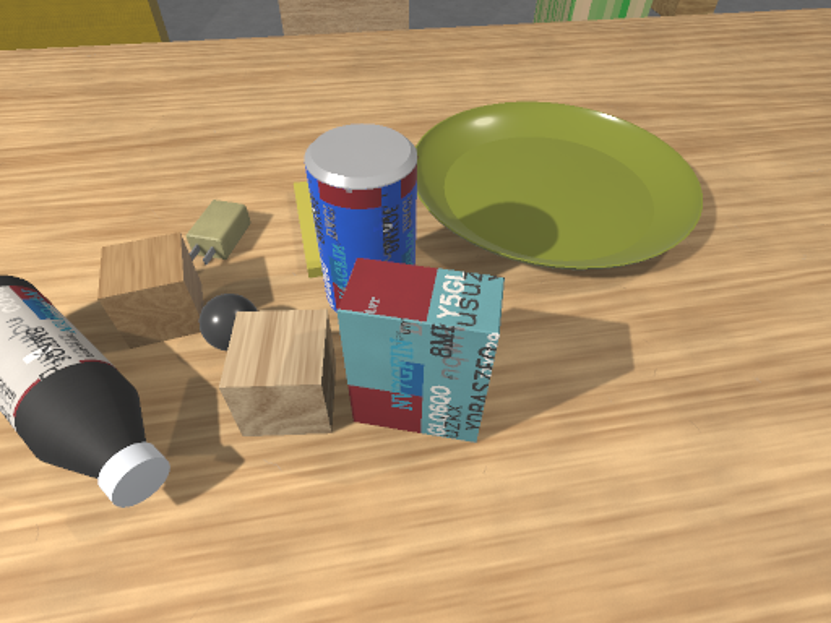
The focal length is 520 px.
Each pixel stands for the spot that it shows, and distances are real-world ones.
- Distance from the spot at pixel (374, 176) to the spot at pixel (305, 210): 17.5 cm
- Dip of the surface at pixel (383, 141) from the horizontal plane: 0°
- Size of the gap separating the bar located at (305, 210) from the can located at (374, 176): 0.7 cm
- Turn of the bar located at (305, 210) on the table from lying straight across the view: 76°
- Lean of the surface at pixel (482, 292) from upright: 90°
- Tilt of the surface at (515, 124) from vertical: 58°
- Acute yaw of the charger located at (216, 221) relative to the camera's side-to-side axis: 78°
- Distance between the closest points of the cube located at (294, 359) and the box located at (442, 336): 1.3 cm
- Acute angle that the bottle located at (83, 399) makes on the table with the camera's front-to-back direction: 51°
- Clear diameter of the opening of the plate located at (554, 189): 25.1 cm
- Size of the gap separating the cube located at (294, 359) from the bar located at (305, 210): 8.1 cm
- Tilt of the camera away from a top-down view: 42°
